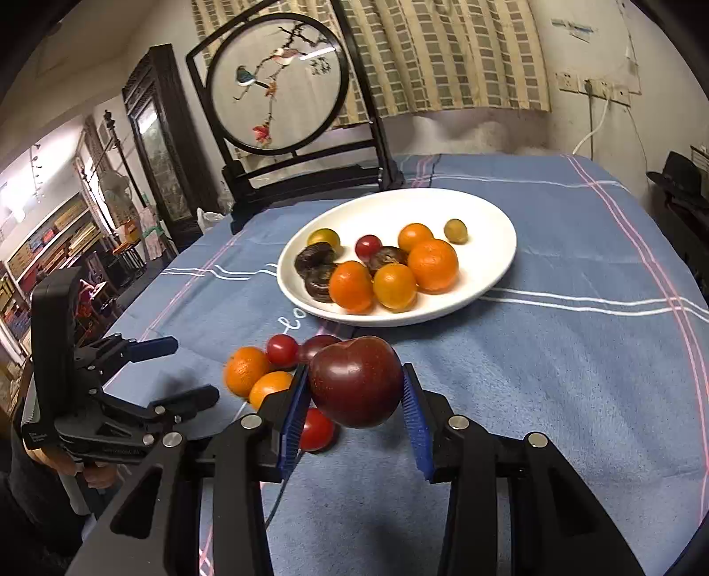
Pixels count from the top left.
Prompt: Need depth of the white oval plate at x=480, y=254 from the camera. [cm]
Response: 25.6

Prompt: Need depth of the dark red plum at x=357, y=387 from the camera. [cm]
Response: 10.0

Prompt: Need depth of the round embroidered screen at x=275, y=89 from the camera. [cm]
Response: 36.7

